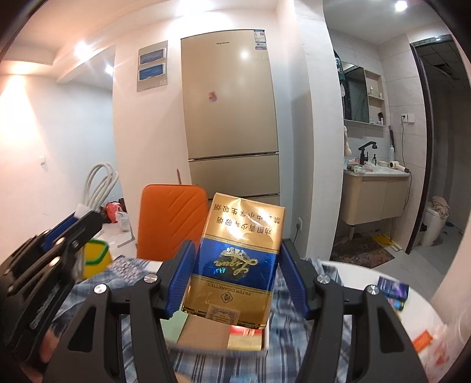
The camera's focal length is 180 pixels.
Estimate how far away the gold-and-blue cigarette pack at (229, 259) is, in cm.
11.4
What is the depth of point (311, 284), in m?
0.073
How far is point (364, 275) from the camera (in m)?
0.350
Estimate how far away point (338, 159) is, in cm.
105.9
